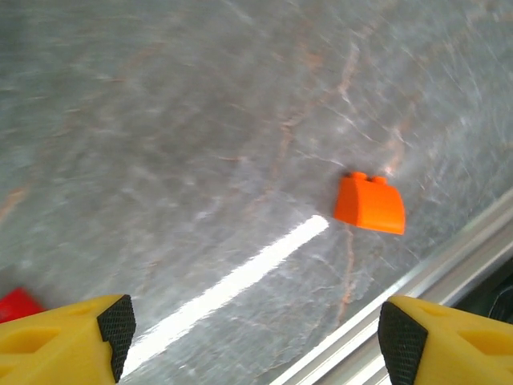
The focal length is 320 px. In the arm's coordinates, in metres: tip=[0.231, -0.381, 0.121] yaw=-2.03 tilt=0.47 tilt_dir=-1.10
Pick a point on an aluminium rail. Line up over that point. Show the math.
Aluminium rail: at (416, 272)
Where the gripper would land: (208, 237)
Error right in the picture ≈ 0.154 m
Error up in the picture ≈ -0.038 m
Picture right, in the arm's axes = (cos(yaw), sin(yaw)) = (cos(-2.03), sin(-2.03)) = (-0.443, -0.896)
Picture up, in the arm's axes = (-sin(yaw), cos(yaw)) = (0.896, -0.443)
Move = error right × picture right + error up × picture up = 0.154 × (-0.443, -0.896) + (-0.038) × (0.896, -0.443) = (-0.102, -0.121) m
Goal = tip + move = (0.231, -0.381) + (-0.102, -0.121) = (0.129, -0.502) m
Length of the move = √((-0.102)² + (-0.121)²) = 0.158 m
Lined up before moving (within 0.02 m)? 0.158 ≥ 0.02, so no
